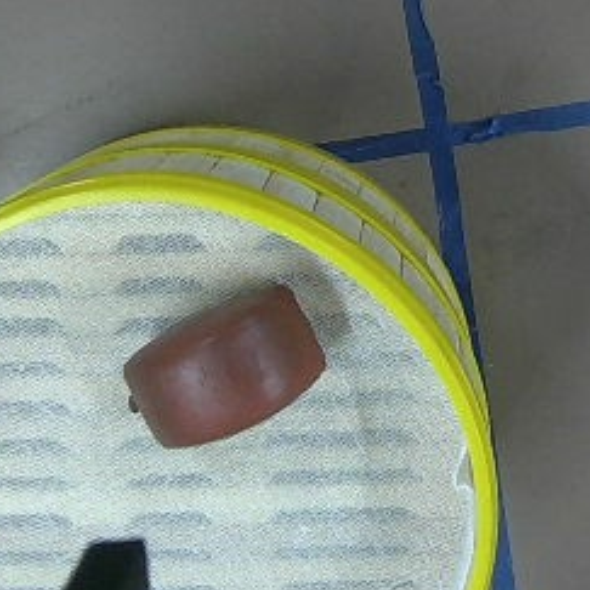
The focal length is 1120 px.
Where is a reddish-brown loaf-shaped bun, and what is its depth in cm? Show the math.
Pixel: (227, 370)
Edges: (142, 411), (310, 328)
Size in the image = √((310 − 142)² + (411 − 328)²) = 187 px
True size ≈ 6.2 cm
Depth = focal length × true size / size in the image = 1120 × 6.2 / 187 = 37.1 cm
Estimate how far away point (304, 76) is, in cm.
46.2
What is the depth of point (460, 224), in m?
0.47
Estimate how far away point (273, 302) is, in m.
0.37
